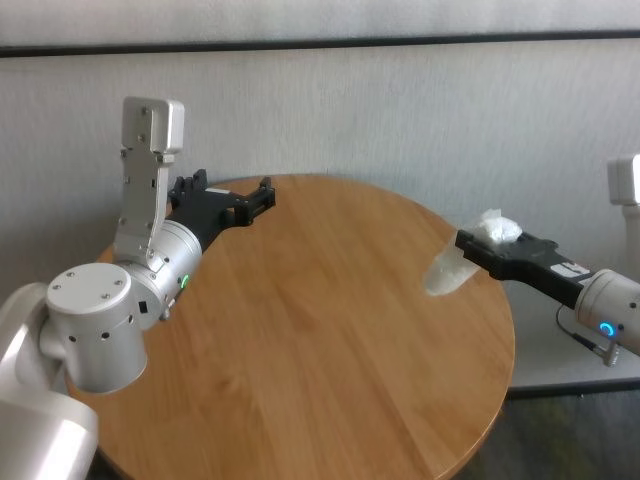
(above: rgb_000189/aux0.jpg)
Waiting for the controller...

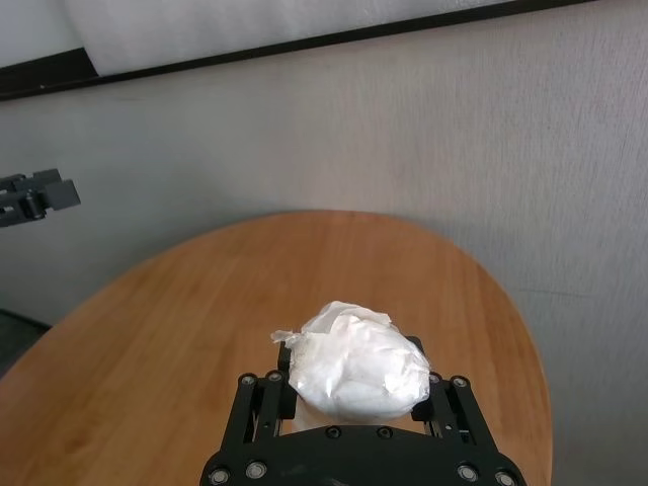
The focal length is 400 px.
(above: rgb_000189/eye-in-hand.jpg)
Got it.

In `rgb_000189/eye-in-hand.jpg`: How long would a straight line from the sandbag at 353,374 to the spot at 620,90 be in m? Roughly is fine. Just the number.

0.41

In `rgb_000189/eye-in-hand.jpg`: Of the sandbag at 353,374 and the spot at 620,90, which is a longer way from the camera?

spot at 620,90

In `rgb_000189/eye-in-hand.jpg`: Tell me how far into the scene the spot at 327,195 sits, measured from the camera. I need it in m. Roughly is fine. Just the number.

0.62

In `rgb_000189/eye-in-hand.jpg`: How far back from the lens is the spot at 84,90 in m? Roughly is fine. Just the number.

0.71

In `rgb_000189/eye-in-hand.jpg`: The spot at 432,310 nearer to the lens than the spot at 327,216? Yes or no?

yes

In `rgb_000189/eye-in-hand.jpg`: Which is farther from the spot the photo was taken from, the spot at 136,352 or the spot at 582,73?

spot at 136,352

